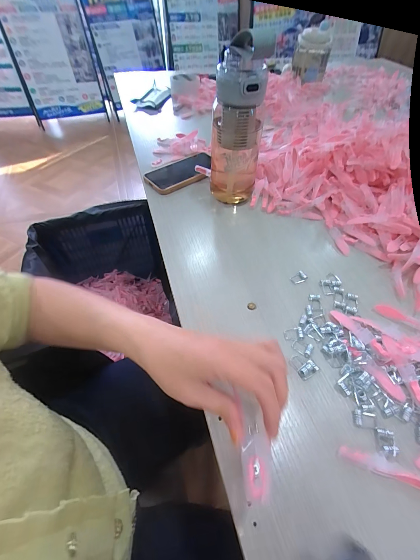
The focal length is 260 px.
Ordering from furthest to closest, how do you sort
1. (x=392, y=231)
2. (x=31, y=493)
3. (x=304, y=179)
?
(x=304, y=179) → (x=392, y=231) → (x=31, y=493)

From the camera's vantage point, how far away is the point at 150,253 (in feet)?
4.013

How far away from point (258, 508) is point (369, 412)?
5.55 inches

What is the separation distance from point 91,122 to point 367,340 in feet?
7.873

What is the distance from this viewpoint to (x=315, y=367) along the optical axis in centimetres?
29.0

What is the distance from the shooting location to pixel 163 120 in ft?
2.524

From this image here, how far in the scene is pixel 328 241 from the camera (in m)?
0.419

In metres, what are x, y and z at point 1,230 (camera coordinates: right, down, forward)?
(-1.321, -0.311, 1.647)

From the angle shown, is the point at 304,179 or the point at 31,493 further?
the point at 304,179

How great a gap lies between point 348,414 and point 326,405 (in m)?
0.021

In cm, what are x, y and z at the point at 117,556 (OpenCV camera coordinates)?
(-9.3, 27.8, 26.1)

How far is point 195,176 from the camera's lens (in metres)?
0.518

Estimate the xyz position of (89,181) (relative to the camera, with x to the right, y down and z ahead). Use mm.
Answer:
(-844, -686, 1818)

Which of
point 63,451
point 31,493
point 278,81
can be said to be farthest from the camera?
point 278,81

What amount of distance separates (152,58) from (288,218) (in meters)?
2.281

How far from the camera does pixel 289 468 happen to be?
0.237 meters

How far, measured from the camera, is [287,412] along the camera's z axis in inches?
10.42

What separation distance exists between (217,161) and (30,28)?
2.526 meters

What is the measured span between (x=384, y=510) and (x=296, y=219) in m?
0.374

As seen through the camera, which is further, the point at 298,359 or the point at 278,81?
the point at 278,81

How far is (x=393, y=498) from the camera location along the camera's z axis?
0.739 feet

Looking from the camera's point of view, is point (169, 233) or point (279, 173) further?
point (279, 173)

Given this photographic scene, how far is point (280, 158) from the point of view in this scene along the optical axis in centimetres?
49.3
